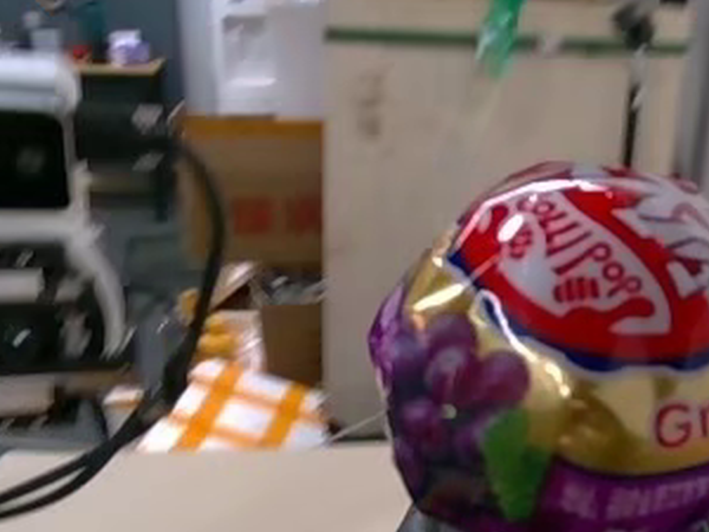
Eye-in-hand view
[request] The surface at <464, 410> is how far from the camera?
A. 0.063 m B. 0.041 m C. 0.095 m D. 0.027 m
[reply] A
[request] How far is it from the surface at <367, 126> over to the surface at <636, 530>?
A. 0.557 m B. 1.012 m
[reply] B
[request] Seen from the camera, which is farther off, the surface at <636, 530> or the surface at <367, 126>?
A. the surface at <367, 126> B. the surface at <636, 530>
[reply] A
[request] Range to the surface at <573, 431>?
A. 0.035 m B. 0.059 m
[reply] B
[request] depth of the surface at <648, 31>
A. 0.637 m B. 1.011 m C. 0.402 m D. 1.603 m
[reply] B
[request] What's the camera depth reading for the surface at <36, 374>?
A. 0.442 m B. 0.312 m
[reply] B
[request] Quick one: depth of the surface at <27, 121>?
A. 0.429 m B. 0.293 m
[reply] B
[request] Can you estimate how far the surface at <573, 431> is from the surface at <648, 31>?
A. 2.634 m B. 1.651 m C. 1.035 m D. 4.202 m
[reply] C
